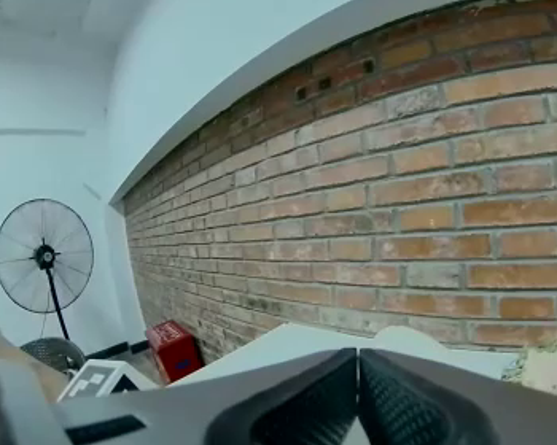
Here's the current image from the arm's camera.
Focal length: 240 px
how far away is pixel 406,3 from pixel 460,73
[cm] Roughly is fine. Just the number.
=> 16
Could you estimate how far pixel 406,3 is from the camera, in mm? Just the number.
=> 297
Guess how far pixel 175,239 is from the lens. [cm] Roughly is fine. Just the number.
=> 125
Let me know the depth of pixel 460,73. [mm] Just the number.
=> 306
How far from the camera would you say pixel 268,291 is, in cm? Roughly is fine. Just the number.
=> 74
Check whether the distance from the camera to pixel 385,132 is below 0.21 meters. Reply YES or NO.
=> NO
